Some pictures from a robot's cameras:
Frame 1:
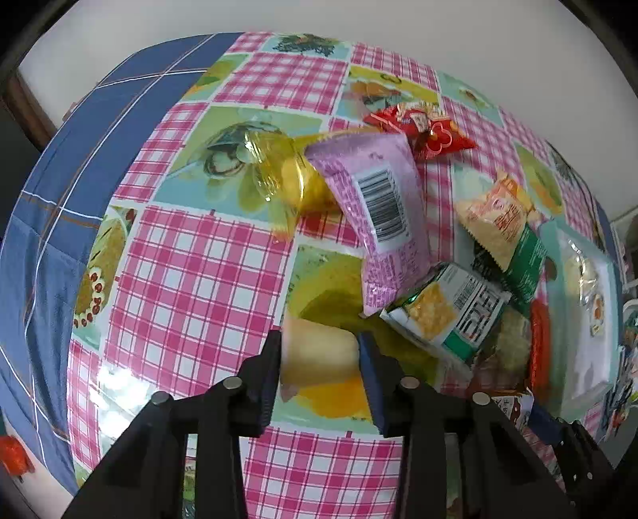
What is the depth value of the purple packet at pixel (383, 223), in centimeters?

11.3 cm

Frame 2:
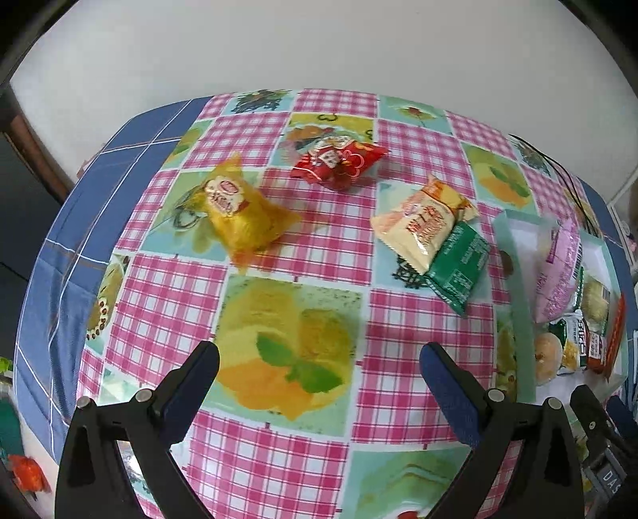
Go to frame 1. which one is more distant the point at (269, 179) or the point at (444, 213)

The point at (444, 213)

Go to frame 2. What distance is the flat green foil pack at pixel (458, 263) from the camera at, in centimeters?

18.0 cm

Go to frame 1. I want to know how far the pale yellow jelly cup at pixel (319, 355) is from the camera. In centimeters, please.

10.4 cm

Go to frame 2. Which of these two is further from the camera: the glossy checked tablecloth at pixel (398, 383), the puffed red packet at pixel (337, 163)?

The puffed red packet

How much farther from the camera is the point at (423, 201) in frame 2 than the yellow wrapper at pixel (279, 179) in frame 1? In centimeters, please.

5.5 cm

